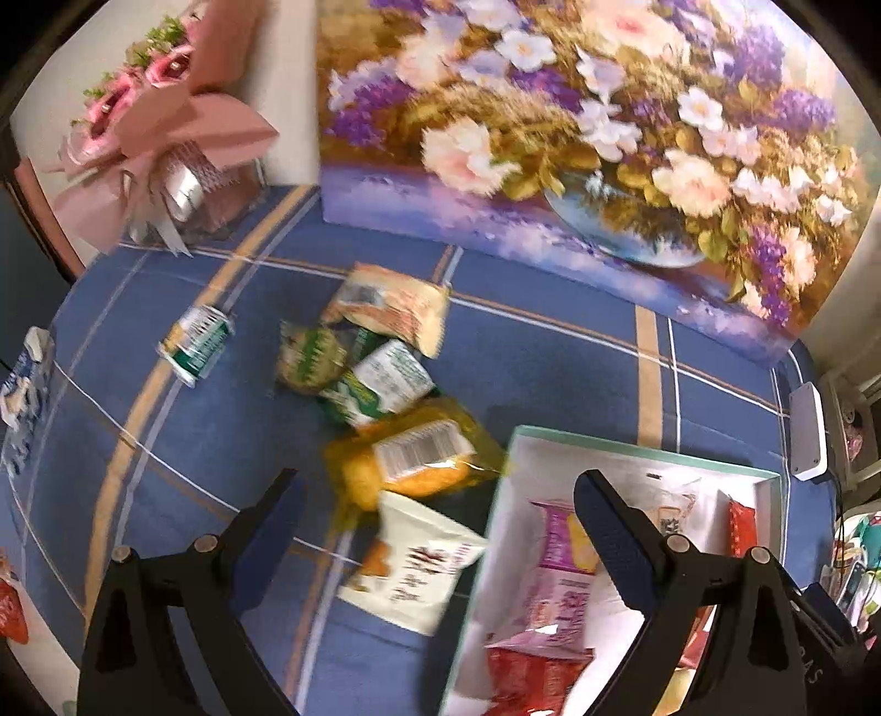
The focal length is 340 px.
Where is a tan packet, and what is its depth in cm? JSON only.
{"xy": [386, 302], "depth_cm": 24.2}
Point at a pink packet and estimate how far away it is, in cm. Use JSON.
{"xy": [545, 625], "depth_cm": 14.2}
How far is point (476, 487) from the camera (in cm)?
21.7
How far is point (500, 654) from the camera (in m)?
0.148
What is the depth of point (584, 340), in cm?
27.8
